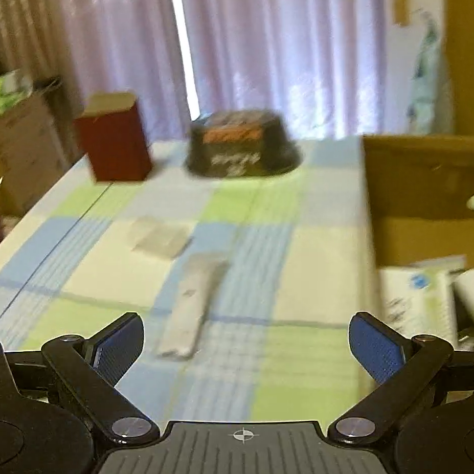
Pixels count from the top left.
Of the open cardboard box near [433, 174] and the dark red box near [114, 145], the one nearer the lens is the open cardboard box.
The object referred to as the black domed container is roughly 184 millimeters long.
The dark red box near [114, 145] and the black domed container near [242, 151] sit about 227 millimeters from each other.
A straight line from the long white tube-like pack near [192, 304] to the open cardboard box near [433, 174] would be 344 millimeters long.
